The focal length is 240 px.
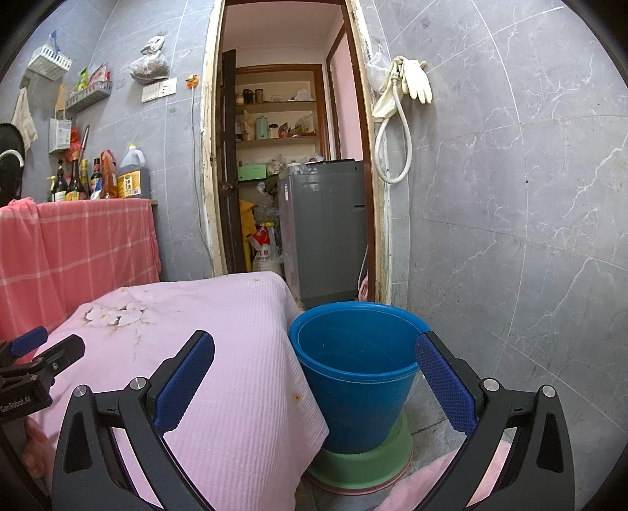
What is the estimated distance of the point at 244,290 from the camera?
0.410 meters

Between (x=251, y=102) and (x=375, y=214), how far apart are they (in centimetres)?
176.9

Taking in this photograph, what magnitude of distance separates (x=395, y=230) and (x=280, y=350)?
887mm

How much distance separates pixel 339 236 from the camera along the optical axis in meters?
1.382

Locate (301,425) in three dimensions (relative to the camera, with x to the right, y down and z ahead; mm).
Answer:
(-13, 215, 265)

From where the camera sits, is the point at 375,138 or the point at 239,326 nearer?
the point at 239,326

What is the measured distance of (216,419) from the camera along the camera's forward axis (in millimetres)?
157

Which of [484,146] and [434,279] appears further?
[434,279]

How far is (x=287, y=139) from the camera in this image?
2039mm

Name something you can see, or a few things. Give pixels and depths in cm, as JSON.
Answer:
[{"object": "blue bucket", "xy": [355, 377], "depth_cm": 30.3}]

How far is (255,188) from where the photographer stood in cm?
187.0

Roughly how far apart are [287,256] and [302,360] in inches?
52.32

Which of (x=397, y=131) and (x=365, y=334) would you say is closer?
(x=365, y=334)

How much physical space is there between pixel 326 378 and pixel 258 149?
2165mm

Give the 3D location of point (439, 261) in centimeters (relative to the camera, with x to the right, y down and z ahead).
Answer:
(48.9, -0.1, 82.7)

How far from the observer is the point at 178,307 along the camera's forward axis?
0.352 m

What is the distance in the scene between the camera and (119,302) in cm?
37.5

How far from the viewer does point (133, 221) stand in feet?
2.026
